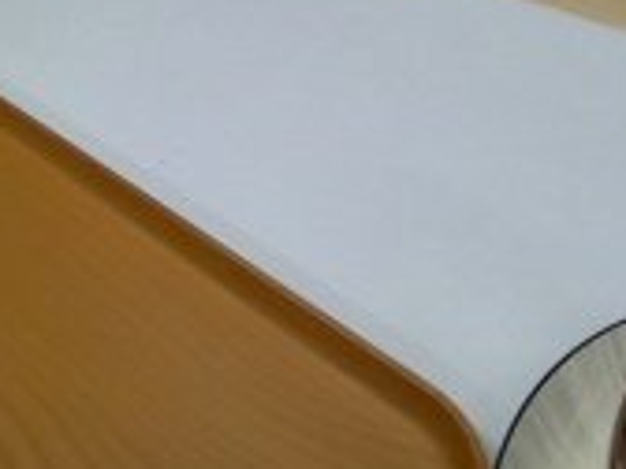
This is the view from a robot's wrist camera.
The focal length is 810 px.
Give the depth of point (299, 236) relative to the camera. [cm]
30.0 cm
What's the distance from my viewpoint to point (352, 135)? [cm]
34.4 cm
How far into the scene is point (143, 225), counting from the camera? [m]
0.296 m
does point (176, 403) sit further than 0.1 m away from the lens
Yes
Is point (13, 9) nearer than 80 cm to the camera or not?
Yes
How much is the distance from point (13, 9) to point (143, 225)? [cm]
21.4 cm
